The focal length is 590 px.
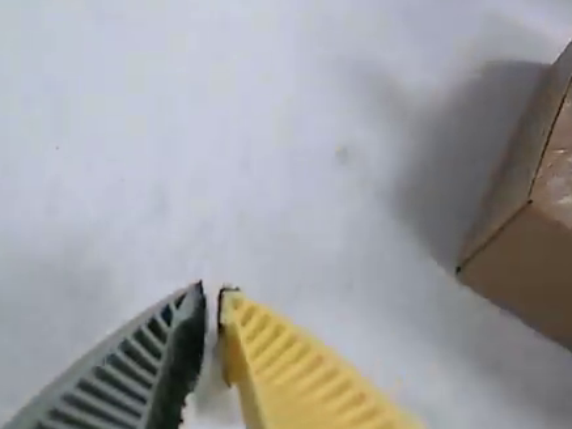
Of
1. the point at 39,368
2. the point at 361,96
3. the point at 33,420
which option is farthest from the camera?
the point at 361,96

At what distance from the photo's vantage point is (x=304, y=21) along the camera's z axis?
0.29 meters

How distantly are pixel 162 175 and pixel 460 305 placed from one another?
12.3 centimetres

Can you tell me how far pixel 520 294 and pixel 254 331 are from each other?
14.0 centimetres

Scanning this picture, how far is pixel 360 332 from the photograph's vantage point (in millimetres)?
215

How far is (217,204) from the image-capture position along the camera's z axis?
22.7cm

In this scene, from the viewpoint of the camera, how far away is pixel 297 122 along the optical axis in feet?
0.84

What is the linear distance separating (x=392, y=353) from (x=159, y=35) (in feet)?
0.56

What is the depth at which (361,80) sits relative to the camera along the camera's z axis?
27.4 centimetres

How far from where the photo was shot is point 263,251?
0.22 m

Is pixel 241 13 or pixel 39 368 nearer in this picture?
pixel 39 368

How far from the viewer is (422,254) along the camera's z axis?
9.23 inches

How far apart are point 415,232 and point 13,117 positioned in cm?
16.6

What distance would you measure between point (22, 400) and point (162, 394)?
0.341ft

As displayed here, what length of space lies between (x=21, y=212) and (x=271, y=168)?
0.10m

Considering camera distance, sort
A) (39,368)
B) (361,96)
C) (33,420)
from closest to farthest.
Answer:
1. (33,420)
2. (39,368)
3. (361,96)

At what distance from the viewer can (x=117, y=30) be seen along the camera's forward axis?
10.28 inches

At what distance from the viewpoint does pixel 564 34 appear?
0.33 meters

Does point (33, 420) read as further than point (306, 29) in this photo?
No

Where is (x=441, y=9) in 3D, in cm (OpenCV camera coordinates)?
(8.1, -10.7, 31.0)

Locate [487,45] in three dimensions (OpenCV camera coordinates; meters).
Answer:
(0.103, -0.087, 0.304)

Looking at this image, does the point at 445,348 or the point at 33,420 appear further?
the point at 445,348

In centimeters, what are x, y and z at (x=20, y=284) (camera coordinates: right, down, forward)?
(-8.9, 2.4, 19.6)
